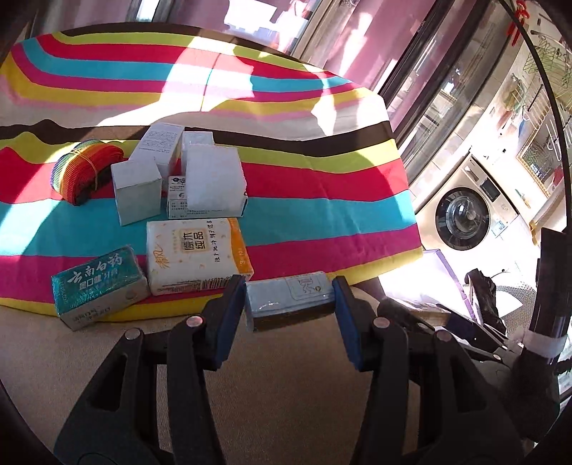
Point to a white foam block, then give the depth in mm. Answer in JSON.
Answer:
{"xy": [215, 181], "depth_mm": 162}

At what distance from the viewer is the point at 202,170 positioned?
162 millimetres

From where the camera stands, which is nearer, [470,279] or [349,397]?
[349,397]

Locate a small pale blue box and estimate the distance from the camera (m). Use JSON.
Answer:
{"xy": [290, 299], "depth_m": 0.104}

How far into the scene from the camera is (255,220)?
0.22 meters

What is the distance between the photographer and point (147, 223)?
0.464 ft

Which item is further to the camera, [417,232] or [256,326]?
[417,232]

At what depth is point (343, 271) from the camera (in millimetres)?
225

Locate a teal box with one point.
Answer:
(98, 286)

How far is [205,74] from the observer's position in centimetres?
38.2

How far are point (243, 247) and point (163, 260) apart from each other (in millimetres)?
59

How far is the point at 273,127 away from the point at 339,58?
66.8 cm

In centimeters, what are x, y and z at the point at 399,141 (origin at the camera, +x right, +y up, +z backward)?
(61.4, 45.5, -104.6)

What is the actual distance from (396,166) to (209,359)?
1.380ft

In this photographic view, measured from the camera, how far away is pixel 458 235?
4.409 ft

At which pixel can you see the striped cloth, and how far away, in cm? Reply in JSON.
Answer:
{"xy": [322, 200], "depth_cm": 29.5}

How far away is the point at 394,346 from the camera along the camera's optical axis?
0.06 metres

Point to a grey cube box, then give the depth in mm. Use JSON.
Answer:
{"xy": [136, 191], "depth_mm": 138}

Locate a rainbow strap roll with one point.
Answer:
[84,172]

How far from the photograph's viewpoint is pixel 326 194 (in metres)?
0.31

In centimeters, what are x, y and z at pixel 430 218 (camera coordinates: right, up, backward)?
(117.8, 5.6, -156.7)

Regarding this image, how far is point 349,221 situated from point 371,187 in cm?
11.8
